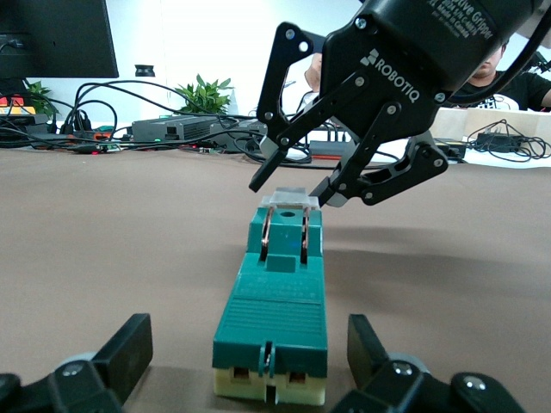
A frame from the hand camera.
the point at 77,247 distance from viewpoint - 26 centimetres
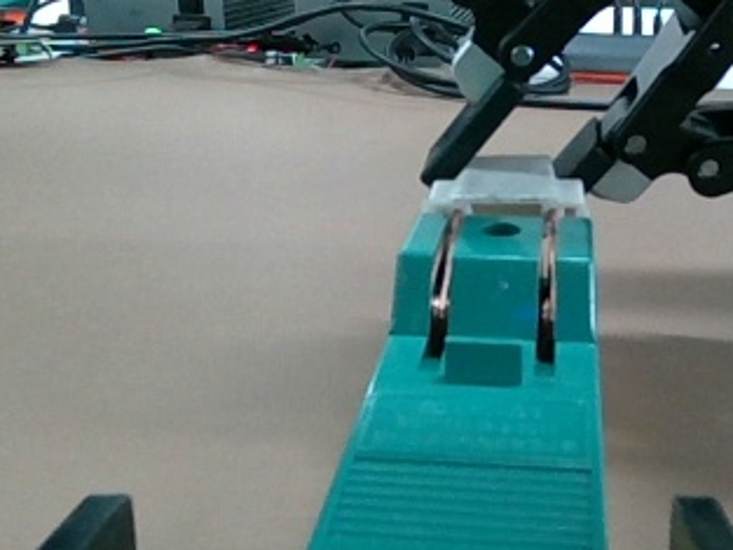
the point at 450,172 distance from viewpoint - 24 centimetres
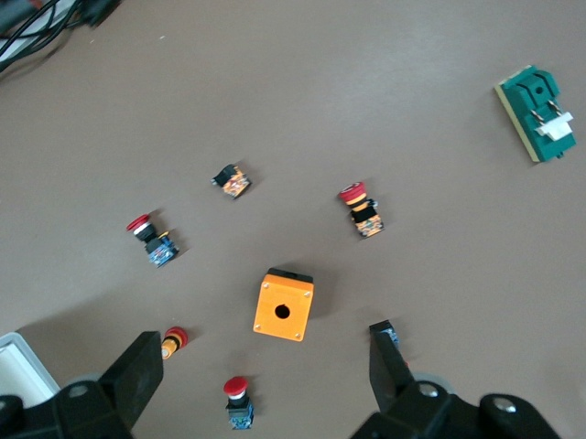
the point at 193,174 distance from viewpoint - 53 centimetres
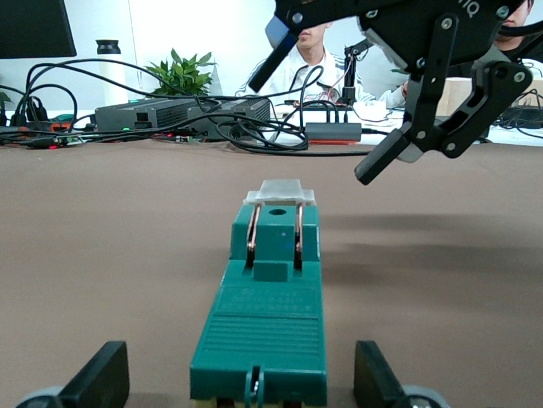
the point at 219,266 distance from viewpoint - 24 centimetres
